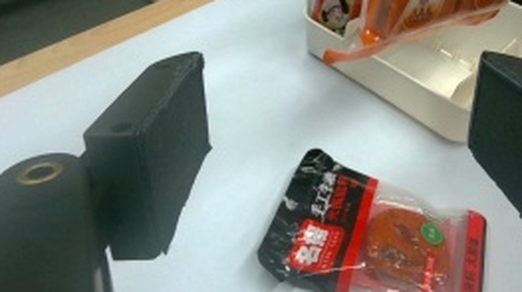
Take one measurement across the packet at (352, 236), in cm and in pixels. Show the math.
Real span ~ 15.3 cm
Edge pixels: (280, 207), (480, 288)
Apparent span = sqrt((480 - 280)**2 + (288 - 207)**2) = 216 px
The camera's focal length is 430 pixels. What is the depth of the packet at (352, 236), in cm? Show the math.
Distance = focal length * real span / apparent span = 430 * 15.3 / 216 = 30.5 cm
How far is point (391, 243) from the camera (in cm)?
30.8
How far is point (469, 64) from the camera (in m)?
0.50
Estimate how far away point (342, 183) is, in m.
0.35
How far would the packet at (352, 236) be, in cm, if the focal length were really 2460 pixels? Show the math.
Distance = focal length * real span / apparent span = 2460 * 15.3 / 216 = 174.2 cm
